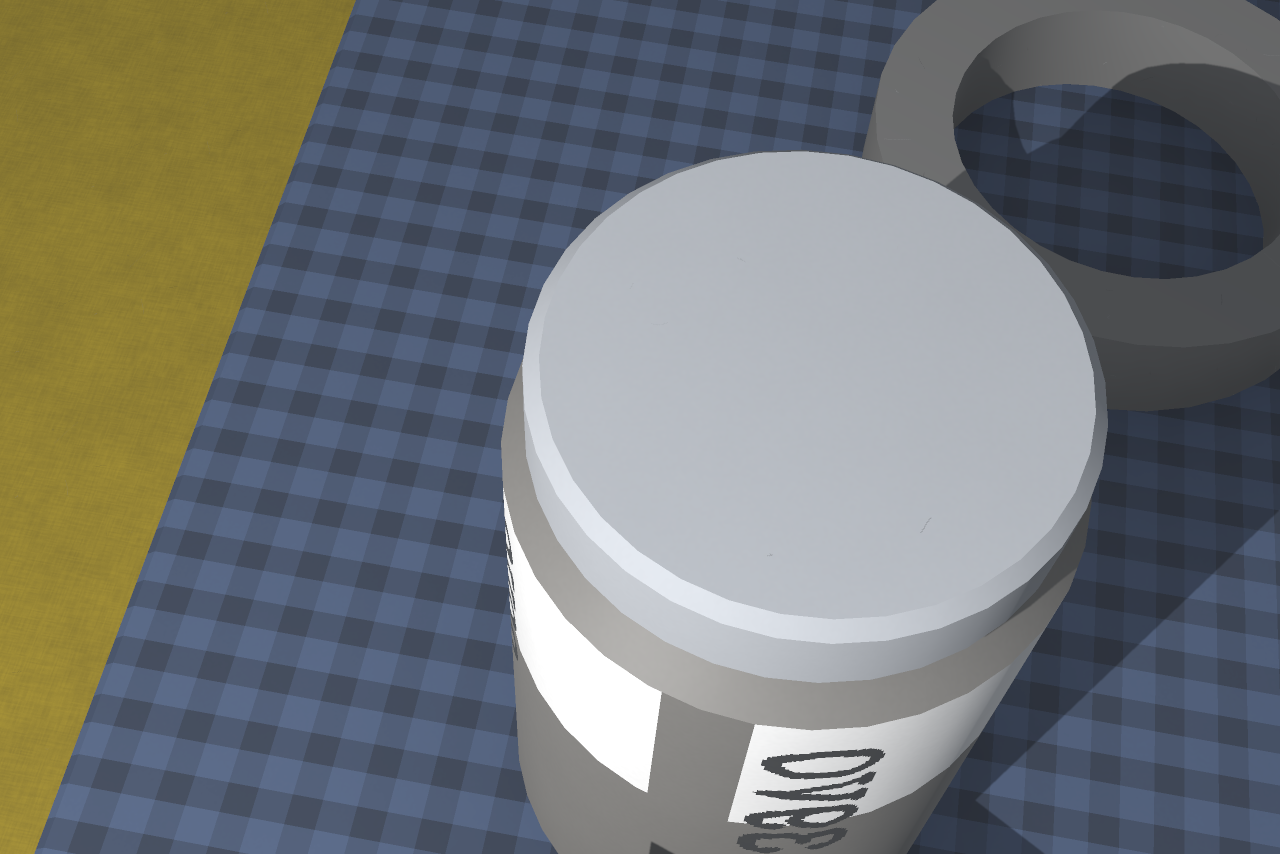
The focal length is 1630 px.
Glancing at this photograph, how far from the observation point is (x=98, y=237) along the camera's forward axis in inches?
58.90

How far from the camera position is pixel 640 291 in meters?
0.20

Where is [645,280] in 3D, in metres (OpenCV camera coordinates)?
(0.001, -0.018, 0.200)

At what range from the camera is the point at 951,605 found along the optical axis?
17.9cm

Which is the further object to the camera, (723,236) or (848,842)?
(848,842)

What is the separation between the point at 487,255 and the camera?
0.36m

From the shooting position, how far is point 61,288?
1465 millimetres

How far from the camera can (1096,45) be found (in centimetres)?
38.1

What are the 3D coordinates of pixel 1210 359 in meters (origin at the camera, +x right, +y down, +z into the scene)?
(0.115, -0.014, 0.329)

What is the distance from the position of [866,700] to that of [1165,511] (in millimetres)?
162

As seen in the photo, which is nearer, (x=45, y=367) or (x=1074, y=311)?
(x=1074, y=311)

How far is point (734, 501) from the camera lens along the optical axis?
18.4 centimetres

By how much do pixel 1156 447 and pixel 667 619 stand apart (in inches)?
7.41

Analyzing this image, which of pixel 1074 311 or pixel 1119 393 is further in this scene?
pixel 1119 393

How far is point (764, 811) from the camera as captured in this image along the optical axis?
0.22 m

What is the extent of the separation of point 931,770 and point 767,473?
60mm

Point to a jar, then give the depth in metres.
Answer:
(785,505), 0.184 metres

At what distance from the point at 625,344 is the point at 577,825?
9.8 cm
